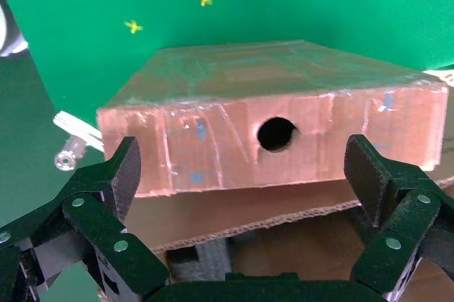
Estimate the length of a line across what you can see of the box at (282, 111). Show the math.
Real size ≈ 16.3 cm
Opposite edges: (99, 128), (446, 97)
Apparent size = √((446 − 99)² + (128 − 97)²) = 348 px
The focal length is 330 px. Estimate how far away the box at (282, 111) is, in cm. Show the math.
Distance from the camera = focal length × real size / apparent size = 330 × 16.3 / 348 = 15.5 cm
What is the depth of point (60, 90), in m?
0.387
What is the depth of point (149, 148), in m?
0.153
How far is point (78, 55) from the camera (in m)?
0.372
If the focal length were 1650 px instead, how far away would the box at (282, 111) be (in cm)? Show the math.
Distance from the camera = focal length × real size / apparent size = 1650 × 16.3 / 348 = 77.3 cm
